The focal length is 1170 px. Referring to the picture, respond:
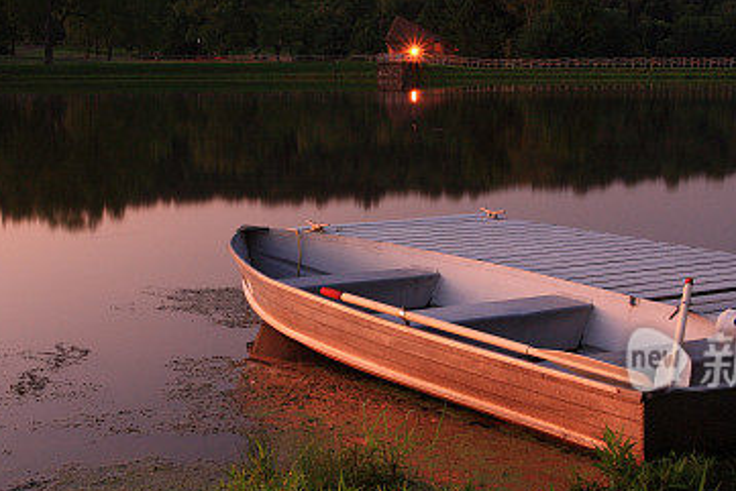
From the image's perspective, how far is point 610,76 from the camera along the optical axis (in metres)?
83.1

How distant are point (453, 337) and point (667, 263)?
3.99 meters

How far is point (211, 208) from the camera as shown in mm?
22245

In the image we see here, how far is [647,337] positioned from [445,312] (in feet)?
5.47

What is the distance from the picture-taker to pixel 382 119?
46749 mm

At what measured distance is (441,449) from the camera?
8.66 m

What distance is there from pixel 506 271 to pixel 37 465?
17.1 feet

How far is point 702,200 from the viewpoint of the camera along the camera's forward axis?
78.8ft

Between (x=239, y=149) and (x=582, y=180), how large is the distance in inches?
411

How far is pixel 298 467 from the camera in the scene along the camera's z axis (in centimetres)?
728

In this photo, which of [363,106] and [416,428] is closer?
[416,428]

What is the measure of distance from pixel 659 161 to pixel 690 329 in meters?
22.5

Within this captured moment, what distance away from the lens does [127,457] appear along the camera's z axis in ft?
27.0

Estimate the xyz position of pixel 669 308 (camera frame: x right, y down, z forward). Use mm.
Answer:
(2417, 523, 9657)

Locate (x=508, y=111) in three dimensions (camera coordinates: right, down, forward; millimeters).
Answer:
(6063, -5794, 52605)

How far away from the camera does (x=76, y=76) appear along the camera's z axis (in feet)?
234

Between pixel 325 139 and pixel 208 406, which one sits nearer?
pixel 208 406

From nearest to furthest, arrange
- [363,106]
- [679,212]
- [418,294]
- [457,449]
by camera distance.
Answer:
[457,449]
[418,294]
[679,212]
[363,106]

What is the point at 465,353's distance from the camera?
890 centimetres

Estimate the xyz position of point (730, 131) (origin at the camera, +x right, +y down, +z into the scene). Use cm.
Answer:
(1207, -373, 4093)

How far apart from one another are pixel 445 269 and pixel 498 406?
3.33m

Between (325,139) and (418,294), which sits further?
(325,139)

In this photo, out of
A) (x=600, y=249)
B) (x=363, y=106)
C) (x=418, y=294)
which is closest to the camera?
(x=418, y=294)
